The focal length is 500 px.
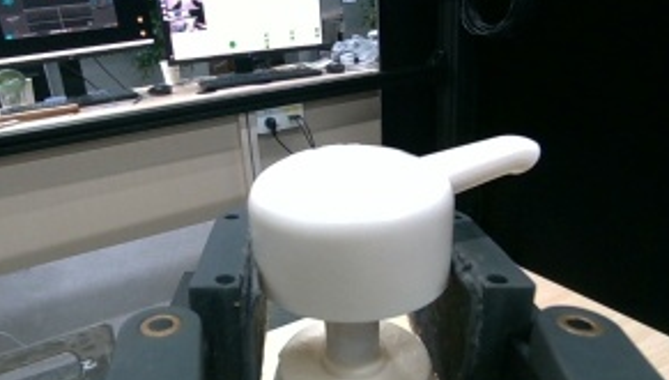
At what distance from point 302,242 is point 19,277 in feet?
8.117

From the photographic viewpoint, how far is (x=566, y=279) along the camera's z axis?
4.463 ft

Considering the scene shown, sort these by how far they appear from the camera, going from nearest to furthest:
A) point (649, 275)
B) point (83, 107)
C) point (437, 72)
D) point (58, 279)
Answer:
point (649, 275) < point (437, 72) < point (83, 107) < point (58, 279)

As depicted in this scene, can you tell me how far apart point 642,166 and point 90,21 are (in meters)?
1.689

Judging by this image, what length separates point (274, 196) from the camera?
8.0 centimetres

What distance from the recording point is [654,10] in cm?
104.8

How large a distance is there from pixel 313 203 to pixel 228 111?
3.586 feet

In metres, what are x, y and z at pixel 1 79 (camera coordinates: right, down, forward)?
(-1.127, -0.374, 1.613)

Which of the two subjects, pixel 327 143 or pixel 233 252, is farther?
pixel 327 143

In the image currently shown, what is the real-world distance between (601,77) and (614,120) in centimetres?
10.2

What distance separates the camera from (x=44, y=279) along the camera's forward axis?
2.047m

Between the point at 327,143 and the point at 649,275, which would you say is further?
the point at 327,143

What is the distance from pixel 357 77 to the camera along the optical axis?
1264mm

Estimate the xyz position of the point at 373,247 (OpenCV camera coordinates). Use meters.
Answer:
(0.006, 0.008, 0.074)

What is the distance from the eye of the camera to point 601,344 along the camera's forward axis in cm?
6.9

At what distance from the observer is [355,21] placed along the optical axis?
514.4 centimetres

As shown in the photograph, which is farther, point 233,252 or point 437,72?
point 437,72

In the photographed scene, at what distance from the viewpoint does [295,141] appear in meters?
1.722

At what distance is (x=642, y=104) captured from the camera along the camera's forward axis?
3.630 feet

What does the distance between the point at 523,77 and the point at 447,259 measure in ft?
4.391

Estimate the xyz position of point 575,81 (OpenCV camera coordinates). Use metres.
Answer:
(0.558, -0.250, 1.208)

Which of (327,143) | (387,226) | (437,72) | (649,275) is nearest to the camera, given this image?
(387,226)

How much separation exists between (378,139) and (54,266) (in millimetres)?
1558
